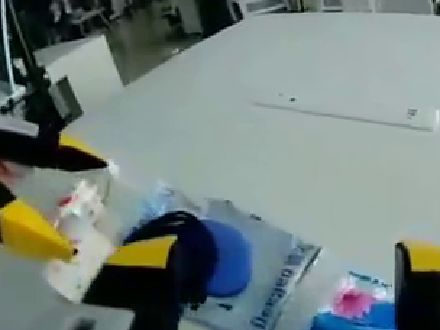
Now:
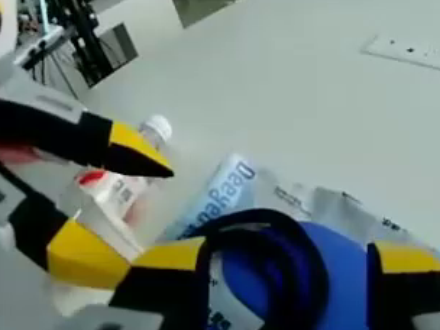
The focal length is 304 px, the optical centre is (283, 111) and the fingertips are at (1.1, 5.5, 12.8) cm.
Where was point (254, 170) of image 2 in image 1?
[172, 190]
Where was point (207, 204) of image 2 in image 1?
[144, 213]
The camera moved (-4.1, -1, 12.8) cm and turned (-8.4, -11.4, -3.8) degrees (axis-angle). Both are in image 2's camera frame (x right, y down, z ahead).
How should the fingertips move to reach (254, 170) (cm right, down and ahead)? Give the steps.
In image 1: (172, 190)
Lens distortion: too large to triangulate
Depth ≈ 23.2 cm
Right of the camera = (x − centre x) × depth ÷ focal length = (254 − 283) × 23.2 ÷ 304 = -2.2 cm
Down from the camera = (y − centre y) × depth ÷ focal length = (170 − 111) × 23.2 ÷ 304 = 4.5 cm
From the fingertips = (right, down, depth) − fingertips = (-2.2, 4.5, 23.2) − (1.1, 5.5, 12.8) = (-3.3, -1.0, 10.4) cm
If I closed now, would that point be between the fingertips? no
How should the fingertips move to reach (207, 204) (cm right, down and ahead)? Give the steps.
In image 1: (144, 213)
Lens distortion: too large to triangulate
Depth ≈ 21.3 cm
Right of the camera ≈ -5.6 cm
Down from the camera ≈ 6.9 cm
From the fingertips = (right, down, depth) − fingertips = (-5.6, 6.9, 21.3) − (1.1, 5.5, 12.8) = (-6.7, 1.4, 8.5) cm
If I closed now, would that point be between the fingertips? no
